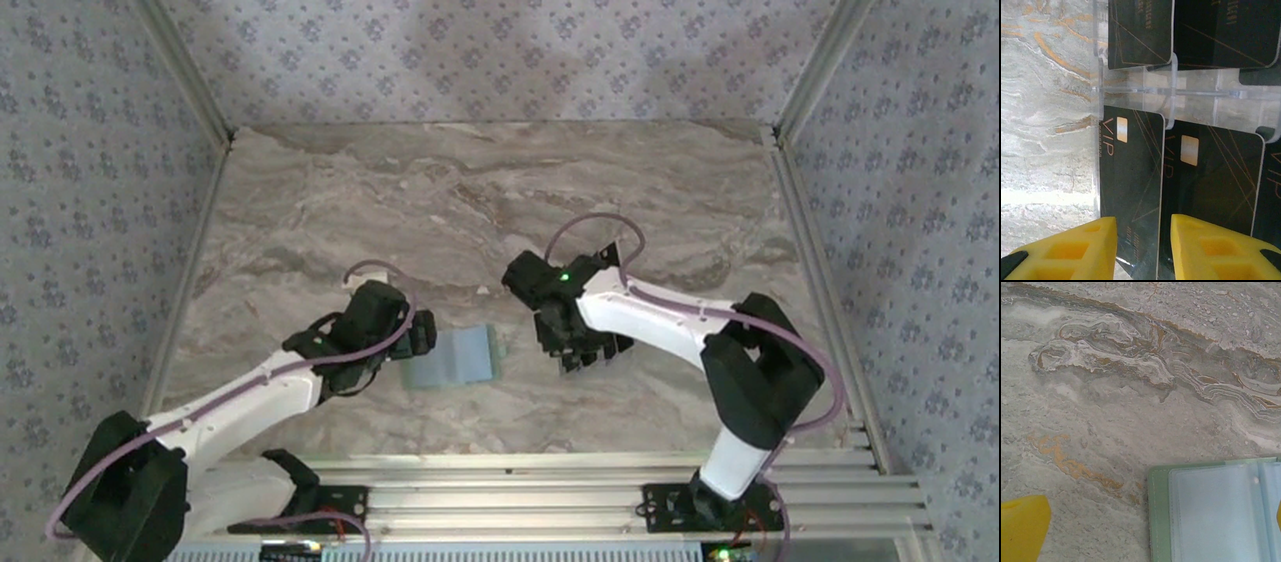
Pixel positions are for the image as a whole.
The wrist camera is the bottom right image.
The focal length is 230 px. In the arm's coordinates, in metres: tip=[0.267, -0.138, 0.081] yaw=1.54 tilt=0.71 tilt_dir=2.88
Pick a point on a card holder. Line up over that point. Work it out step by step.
Card holder: at (1221, 509)
Spot straight below the gripper: (1144, 496)
Gap right in the image ≈ 0.055 m
Gap up in the image ≈ -0.010 m
Image right, in the arm's axes = (cos(yaw), sin(yaw)) = (cos(1.54), sin(1.54)) = (0.031, 1.000)
Image up, in the arm's axes = (-sin(yaw), cos(yaw)) = (-1.000, 0.031)
Move = gap right × image right + gap up × image up = 0.055 × (0.031, 1.000) + (-0.010) × (-1.000, 0.031) = (0.012, 0.055) m
Goal = tip + move = (0.267, -0.138) + (0.012, 0.055) = (0.279, -0.083) m
Length of the move = √(0.012² + 0.055²) = 0.056 m
Lined up to begin with (within 0.02 m)? 0.056 ≥ 0.02, so no
